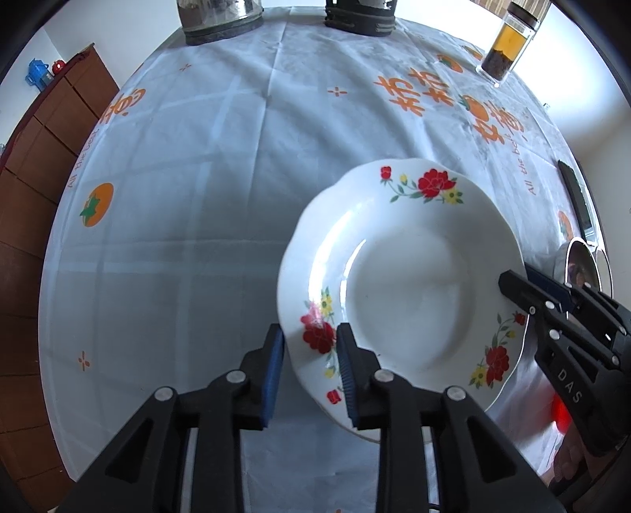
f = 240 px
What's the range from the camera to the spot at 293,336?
11.7 centimetres

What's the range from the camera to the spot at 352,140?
19.7 centimetres

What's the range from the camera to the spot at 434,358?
14.3 centimetres

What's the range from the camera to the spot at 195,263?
16.9 centimetres

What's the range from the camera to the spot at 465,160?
19.9 centimetres

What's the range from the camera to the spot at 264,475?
13.4 centimetres

